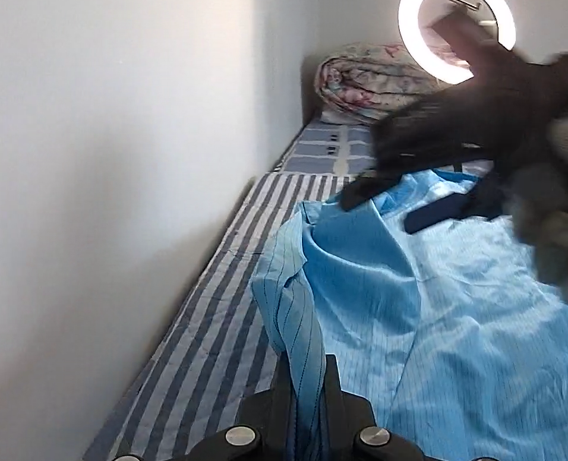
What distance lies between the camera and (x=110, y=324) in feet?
1.07

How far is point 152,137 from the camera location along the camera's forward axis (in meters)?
0.39

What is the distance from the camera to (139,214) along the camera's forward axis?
1.245 ft

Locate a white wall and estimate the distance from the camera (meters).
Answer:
[36, 164], 0.230 meters

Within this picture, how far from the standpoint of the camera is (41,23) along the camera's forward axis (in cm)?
20.3

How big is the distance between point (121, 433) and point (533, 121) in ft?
1.34

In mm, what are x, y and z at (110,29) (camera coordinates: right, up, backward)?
(-167, 197, -286)

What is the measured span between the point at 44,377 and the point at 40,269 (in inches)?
3.45

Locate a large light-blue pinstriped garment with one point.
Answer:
(511, 348)

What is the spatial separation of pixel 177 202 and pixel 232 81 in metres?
0.27

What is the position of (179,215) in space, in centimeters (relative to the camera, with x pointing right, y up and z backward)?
(-13.8, 2.1, -47.3)

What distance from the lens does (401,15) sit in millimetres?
661

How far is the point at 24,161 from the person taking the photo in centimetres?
21.7

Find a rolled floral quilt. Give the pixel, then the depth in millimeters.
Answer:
(369, 87), 1264 millimeters

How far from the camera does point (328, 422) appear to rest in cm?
8.0

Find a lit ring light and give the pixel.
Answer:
[413, 21]

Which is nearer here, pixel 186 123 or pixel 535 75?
pixel 535 75

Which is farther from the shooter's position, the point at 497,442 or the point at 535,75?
the point at 497,442

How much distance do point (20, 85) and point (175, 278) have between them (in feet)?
1.06

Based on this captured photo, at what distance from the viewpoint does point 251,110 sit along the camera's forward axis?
72.9 centimetres

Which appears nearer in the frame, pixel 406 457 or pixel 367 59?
pixel 406 457
